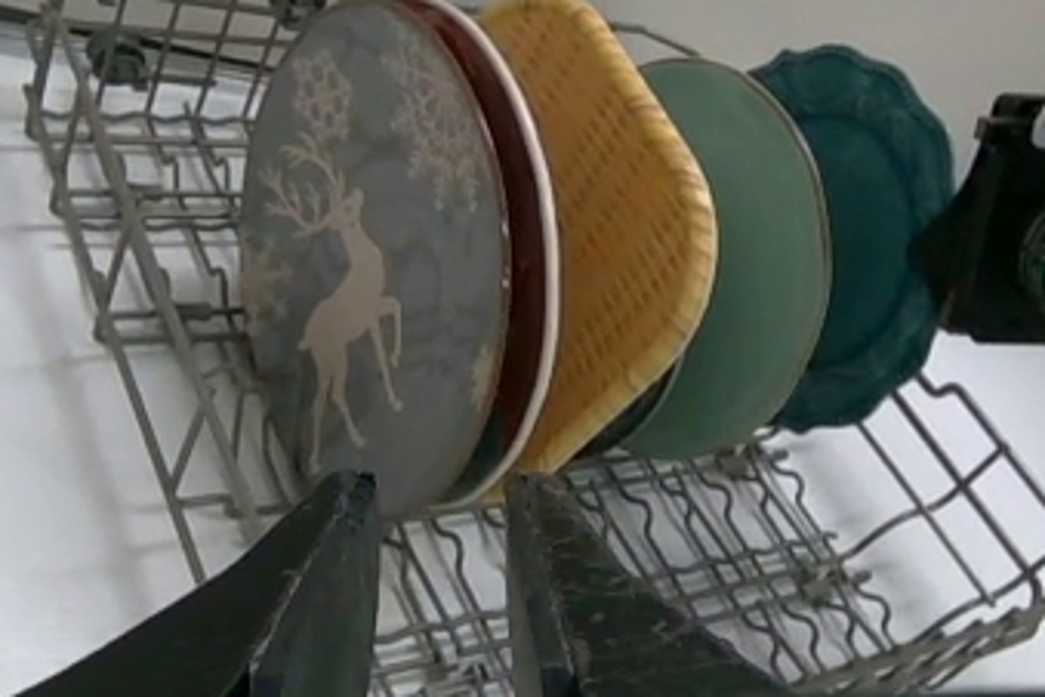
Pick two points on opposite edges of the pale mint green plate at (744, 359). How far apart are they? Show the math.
True span ≈ 17.3 cm
Opposite edges: (723, 449), (742, 73)
Apparent span = √((742 - 723)² + (449 - 73)²) = 376 px
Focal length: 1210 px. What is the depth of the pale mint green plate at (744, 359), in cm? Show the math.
Distance from the camera = focal length · true span / apparent span = 1210 · 17.3 / 376 = 55.7 cm
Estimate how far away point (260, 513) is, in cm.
51.7
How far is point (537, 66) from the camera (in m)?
0.52
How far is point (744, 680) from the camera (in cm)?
8.3
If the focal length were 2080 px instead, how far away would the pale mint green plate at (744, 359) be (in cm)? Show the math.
Distance from the camera = focal length · true span / apparent span = 2080 · 17.3 / 376 = 95.7 cm
